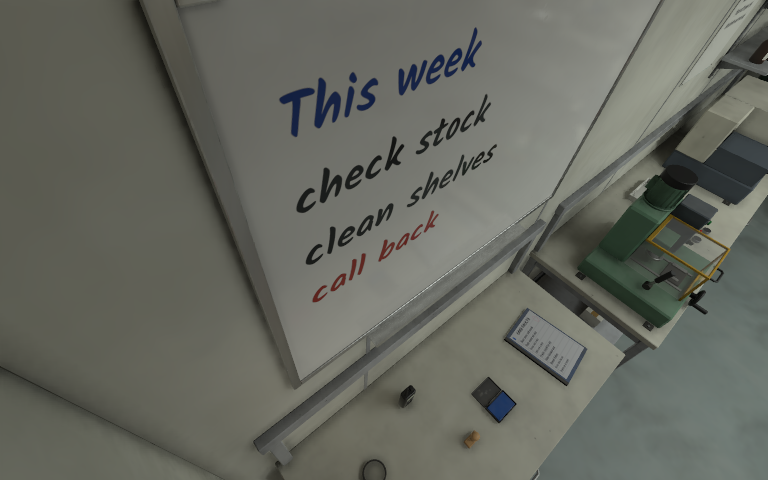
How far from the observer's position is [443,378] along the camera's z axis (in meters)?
1.528

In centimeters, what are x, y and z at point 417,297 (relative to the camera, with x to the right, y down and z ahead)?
(10.4, 17.8, 114.1)

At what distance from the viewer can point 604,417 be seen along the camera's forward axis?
225.7 cm

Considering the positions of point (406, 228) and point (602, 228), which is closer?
point (406, 228)

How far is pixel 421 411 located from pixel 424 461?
0.555ft

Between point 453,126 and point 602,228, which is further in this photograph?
point 602,228

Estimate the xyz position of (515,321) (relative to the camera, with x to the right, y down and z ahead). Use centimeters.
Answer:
(61.2, 37.9, 171.7)

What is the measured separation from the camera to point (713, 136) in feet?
7.398

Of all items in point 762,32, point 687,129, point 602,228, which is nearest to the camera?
point 602,228

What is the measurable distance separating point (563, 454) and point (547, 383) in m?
0.918

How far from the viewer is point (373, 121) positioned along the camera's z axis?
0.521 m

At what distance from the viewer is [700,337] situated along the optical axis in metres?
2.649

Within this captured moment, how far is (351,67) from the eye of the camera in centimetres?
43.8

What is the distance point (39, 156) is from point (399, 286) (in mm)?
788

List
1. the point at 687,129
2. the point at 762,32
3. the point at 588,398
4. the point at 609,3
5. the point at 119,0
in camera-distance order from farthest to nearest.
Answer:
the point at 687,129 > the point at 762,32 > the point at 588,398 > the point at 609,3 > the point at 119,0

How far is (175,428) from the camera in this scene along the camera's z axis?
71.1 centimetres

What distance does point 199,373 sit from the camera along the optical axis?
0.648m

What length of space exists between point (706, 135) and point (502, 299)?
1766mm

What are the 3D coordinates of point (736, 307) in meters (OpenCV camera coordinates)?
(2.706, 0.518, 2.833)

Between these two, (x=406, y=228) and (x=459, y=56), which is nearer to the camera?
(x=459, y=56)

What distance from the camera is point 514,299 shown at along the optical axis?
5.885 ft

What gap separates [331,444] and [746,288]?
11.501 feet

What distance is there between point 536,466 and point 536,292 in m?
0.770
